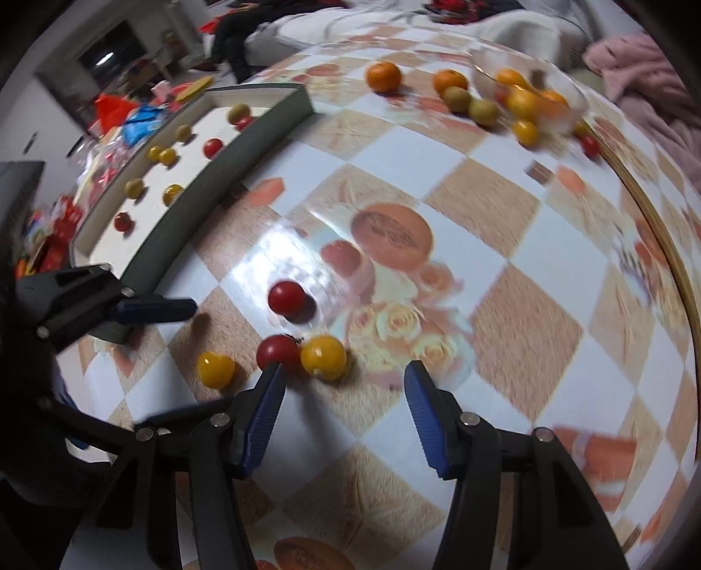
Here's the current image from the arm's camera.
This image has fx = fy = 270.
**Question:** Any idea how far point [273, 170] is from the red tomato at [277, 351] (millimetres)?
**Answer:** Approx. 153 millimetres.

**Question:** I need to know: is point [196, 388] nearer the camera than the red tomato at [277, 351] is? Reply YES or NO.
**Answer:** NO.

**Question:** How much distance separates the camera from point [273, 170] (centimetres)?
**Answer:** Approx. 19.9 centimetres.

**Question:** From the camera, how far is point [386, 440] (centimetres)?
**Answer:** Approx. 11.7 centimetres.

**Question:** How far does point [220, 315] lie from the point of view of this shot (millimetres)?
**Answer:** Approx. 161 millimetres.

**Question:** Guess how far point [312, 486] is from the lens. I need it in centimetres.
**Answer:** Approx. 11.5 centimetres.

